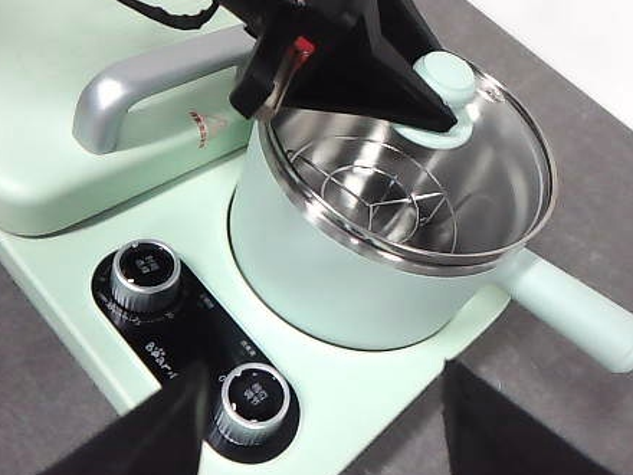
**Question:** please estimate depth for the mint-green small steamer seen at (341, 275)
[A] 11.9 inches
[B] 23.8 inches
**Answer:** A

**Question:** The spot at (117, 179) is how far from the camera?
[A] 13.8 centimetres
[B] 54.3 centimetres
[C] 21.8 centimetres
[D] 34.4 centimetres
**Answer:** D

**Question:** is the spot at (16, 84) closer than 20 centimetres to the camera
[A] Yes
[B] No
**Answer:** B

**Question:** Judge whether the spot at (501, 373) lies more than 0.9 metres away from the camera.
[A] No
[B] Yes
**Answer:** A

